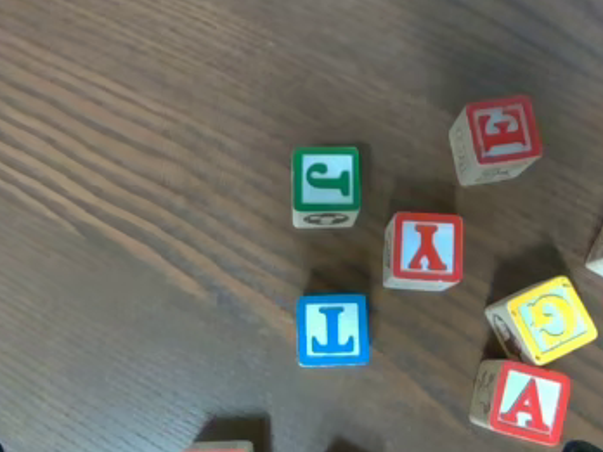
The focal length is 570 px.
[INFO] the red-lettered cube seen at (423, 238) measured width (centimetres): 3.3
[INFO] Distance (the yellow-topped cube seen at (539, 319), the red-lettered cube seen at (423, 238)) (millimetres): 60
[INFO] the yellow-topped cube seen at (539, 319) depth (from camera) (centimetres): 23.9
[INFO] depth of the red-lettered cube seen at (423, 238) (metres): 0.245
